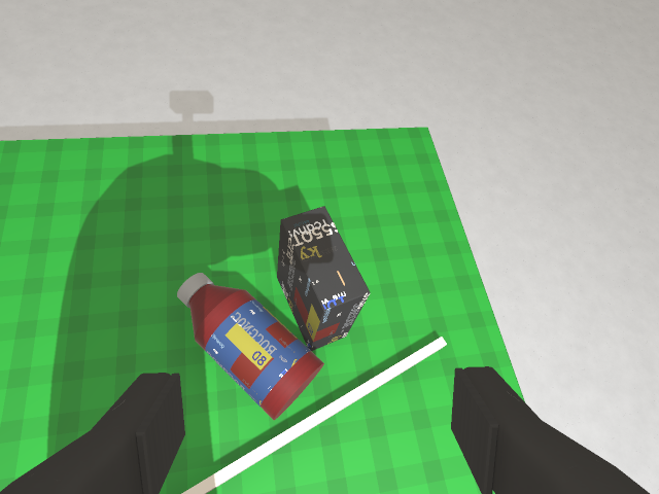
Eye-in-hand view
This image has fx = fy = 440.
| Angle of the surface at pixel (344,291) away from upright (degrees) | 90° |
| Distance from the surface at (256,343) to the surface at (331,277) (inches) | 3.2 inches |
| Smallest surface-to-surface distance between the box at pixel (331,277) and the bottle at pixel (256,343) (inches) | 0.3 inches |
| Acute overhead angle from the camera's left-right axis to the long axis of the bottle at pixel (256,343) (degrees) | 42° |
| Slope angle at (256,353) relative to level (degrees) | 14° |
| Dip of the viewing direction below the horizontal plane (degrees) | 60° |
